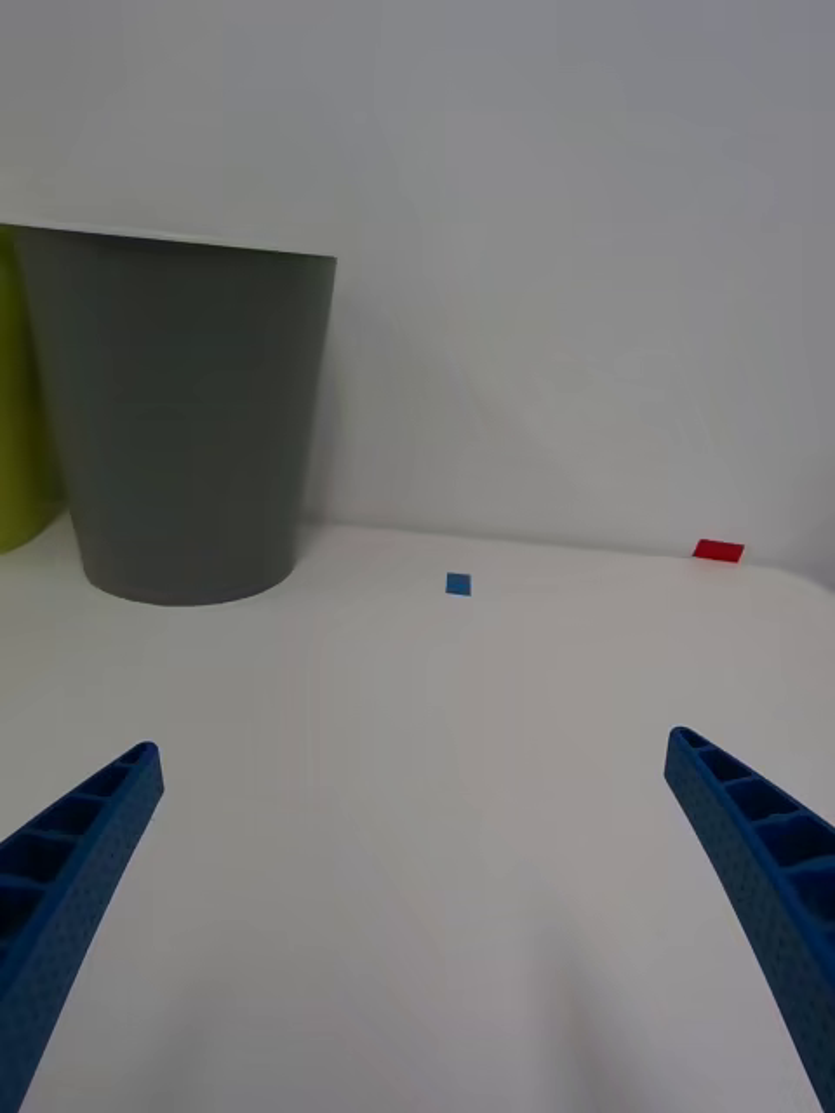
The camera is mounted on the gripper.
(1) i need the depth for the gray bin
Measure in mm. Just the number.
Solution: 402
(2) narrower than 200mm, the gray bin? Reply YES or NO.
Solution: YES.
